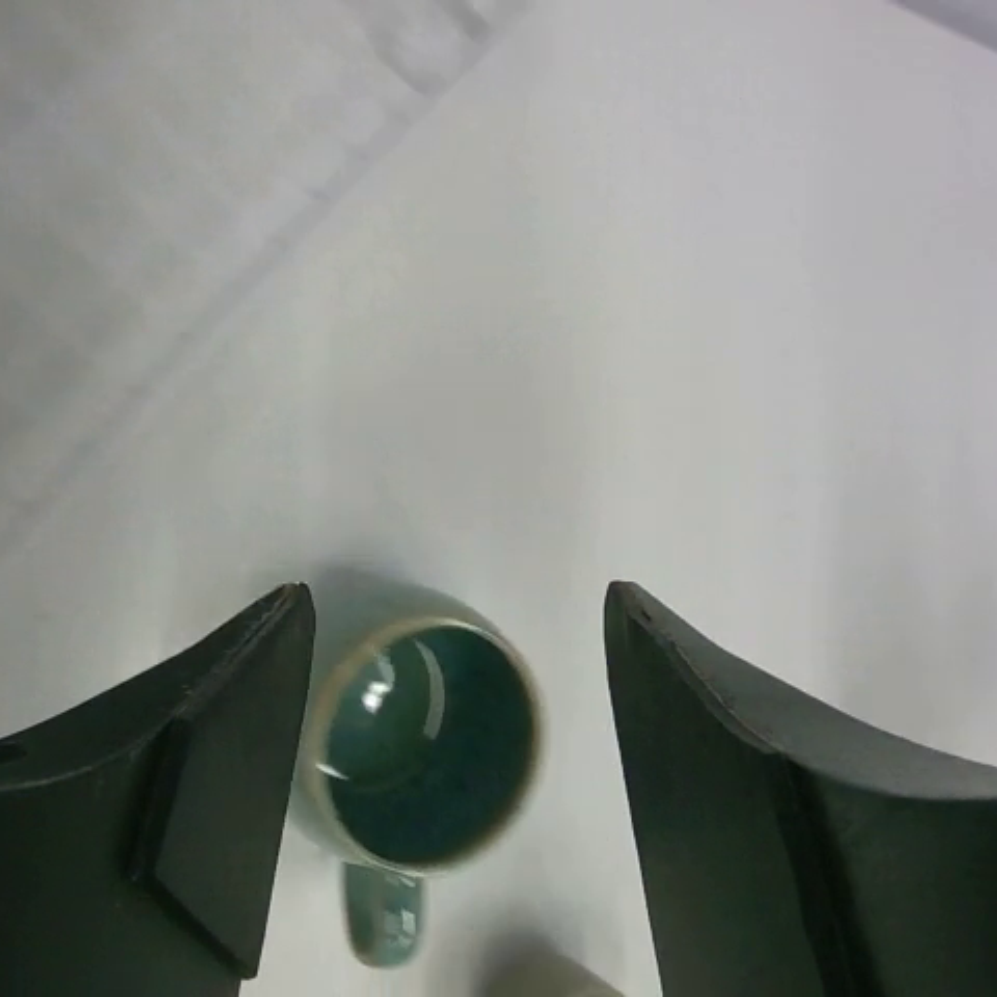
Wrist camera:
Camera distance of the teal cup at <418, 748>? 362 mm
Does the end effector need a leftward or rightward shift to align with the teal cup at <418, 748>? Left
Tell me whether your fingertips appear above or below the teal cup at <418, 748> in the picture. Above
